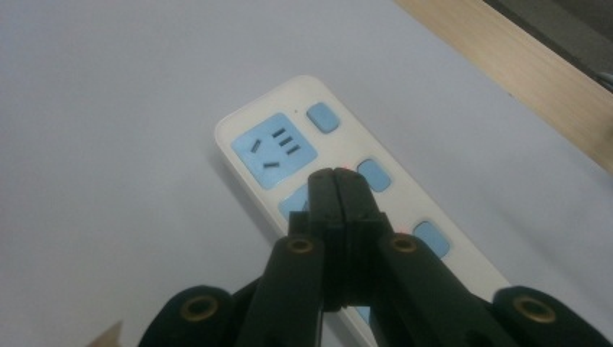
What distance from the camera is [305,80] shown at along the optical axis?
0.611 ft

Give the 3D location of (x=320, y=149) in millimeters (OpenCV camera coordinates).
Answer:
(8, -13, 169)

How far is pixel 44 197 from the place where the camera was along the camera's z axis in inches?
6.92

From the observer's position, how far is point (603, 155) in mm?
242

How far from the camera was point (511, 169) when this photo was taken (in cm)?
20.9

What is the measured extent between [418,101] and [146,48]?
0.196 meters

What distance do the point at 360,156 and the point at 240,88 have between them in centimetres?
9.9

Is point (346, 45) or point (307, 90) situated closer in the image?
point (307, 90)

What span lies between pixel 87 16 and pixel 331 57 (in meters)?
0.180

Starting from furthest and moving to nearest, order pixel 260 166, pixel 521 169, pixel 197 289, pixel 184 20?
pixel 184 20
pixel 521 169
pixel 260 166
pixel 197 289

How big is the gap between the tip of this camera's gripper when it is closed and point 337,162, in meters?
0.056

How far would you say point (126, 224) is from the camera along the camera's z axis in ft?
0.571

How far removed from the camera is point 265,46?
0.230 m

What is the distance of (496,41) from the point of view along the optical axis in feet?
0.919

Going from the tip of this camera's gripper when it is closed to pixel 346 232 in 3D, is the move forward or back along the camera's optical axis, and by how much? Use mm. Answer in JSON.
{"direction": "back", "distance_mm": 31}

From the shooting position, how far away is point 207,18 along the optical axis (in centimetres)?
23.5

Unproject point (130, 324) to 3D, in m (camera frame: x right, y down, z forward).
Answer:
(-0.088, 0.076, 0.156)

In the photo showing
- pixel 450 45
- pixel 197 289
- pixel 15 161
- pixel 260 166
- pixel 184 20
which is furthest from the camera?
pixel 450 45

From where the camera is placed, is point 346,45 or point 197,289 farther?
point 346,45

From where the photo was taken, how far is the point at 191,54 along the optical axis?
0.222 m

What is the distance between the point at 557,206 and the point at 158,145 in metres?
0.257

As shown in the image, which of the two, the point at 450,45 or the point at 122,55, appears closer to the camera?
the point at 122,55

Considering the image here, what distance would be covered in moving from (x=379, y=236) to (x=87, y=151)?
18.7 centimetres

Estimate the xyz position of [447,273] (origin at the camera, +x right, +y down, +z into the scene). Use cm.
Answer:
(2.8, 2.0, 6.2)

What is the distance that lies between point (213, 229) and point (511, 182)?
0.626ft

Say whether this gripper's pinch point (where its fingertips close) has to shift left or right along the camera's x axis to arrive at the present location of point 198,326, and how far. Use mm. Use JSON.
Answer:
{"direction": "left", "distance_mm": 27}

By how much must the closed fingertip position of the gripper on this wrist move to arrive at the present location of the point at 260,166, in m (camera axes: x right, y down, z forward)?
(-0.032, -0.010, 0.049)
